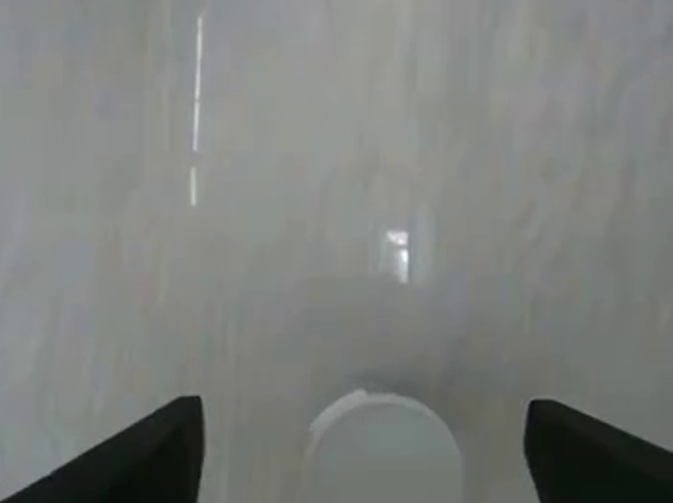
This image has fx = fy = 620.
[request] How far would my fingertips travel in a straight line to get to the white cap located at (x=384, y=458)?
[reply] ~1.2 cm
